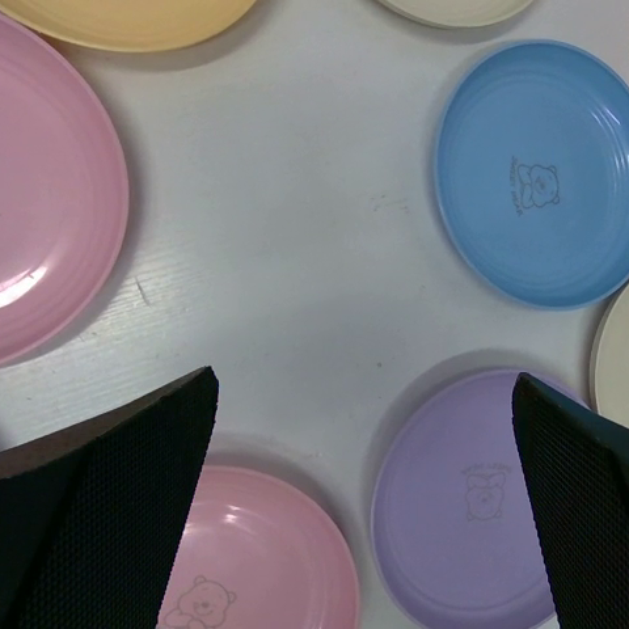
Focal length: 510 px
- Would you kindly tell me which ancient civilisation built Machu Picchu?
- The Inca
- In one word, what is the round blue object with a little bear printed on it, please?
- Plate
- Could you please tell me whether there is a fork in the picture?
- No
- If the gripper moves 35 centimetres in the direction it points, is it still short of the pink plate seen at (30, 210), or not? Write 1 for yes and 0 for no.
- 0
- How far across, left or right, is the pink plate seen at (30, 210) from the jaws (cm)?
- left: 19.8 centimetres
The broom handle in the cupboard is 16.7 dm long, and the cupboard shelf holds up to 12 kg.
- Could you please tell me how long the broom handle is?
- 16.7 dm
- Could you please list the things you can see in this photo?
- Colourful plates, a white surface, black gripper fingers
